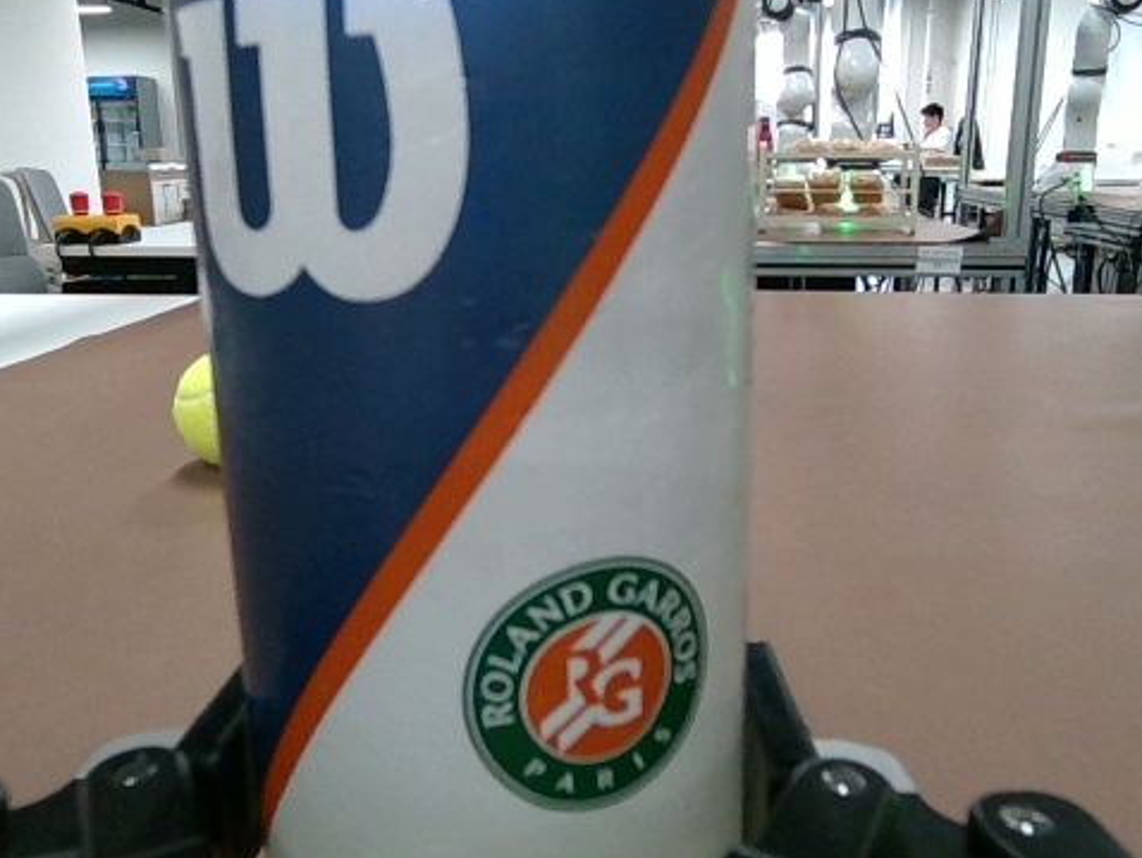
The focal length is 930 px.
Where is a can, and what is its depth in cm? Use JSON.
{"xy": [462, 41], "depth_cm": 9.1}
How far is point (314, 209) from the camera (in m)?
0.10
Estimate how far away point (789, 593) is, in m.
0.38
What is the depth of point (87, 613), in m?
0.36
